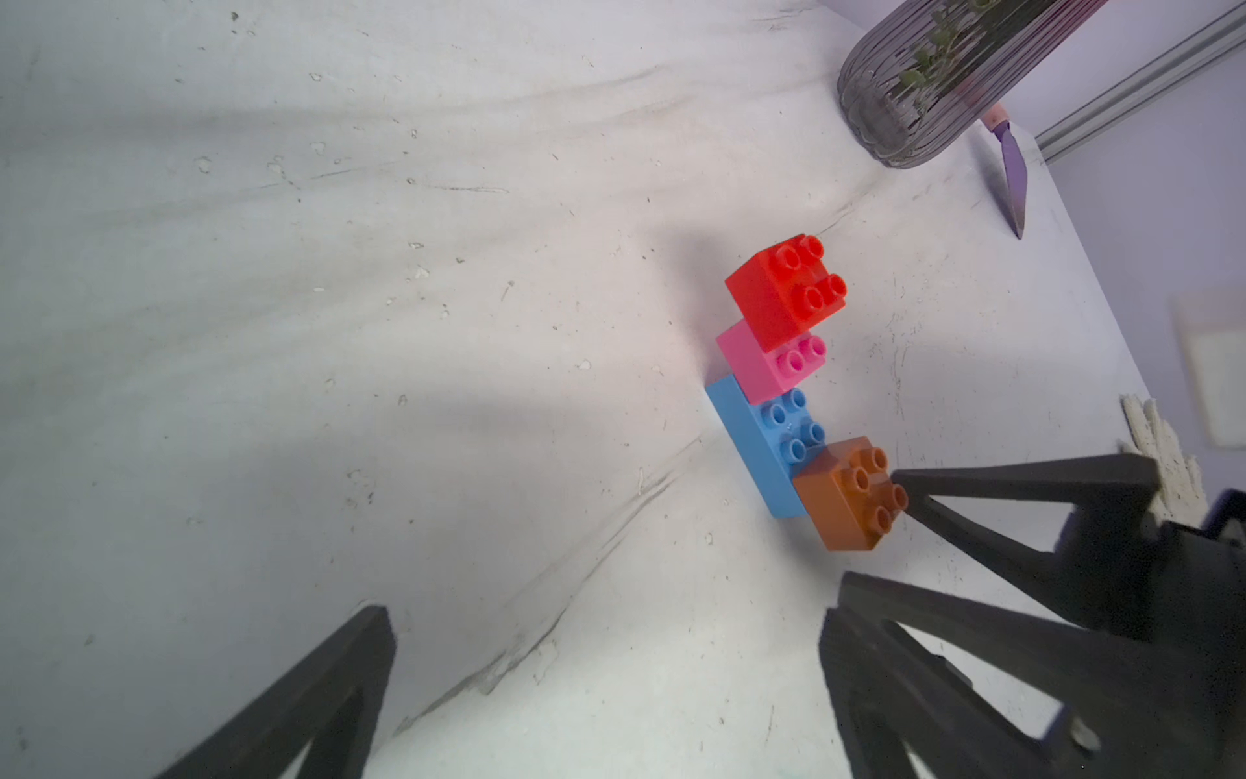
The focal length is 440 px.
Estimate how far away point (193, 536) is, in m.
0.113
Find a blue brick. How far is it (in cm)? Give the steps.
Position in the image: (776, 433)
Endpoints: (741, 458), (812, 420)
Span in the image = sqrt((812 - 741)^2 + (458 - 420)^2) = 81 px
Real span ≈ 3.5 cm
Distance = focal length * real span / span in the image = 440 * 3.5 / 81 = 19.0 cm
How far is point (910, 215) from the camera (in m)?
0.349
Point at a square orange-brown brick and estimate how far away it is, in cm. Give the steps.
Position in the image: (854, 501)
Endpoints: (811, 517), (889, 476)
Span in the image = sqrt((889 - 811)^2 + (517 - 476)^2) = 88 px
Real span ≈ 3.5 cm
Distance = focal length * real span / span in the image = 440 * 3.5 / 88 = 17.5 cm
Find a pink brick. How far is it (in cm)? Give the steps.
Position in the image: (768, 374)
Endpoints: (732, 373), (807, 333)
Span in the image = sqrt((807 - 732)^2 + (373 - 333)^2) = 85 px
Real span ≈ 3.3 cm
Distance = focal length * real span / span in the image = 440 * 3.3 / 85 = 17.1 cm
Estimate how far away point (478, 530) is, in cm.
14.3
